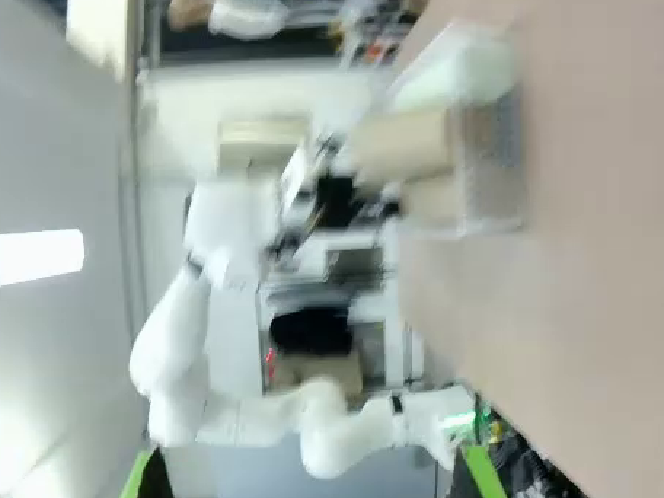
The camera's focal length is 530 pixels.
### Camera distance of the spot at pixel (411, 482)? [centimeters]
415 cm

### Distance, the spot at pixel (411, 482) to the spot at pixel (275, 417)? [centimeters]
359 cm

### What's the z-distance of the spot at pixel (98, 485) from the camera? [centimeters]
310 cm

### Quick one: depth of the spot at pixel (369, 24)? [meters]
2.98 m

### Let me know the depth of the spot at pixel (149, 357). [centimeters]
89 cm

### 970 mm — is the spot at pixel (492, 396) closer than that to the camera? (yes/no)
yes

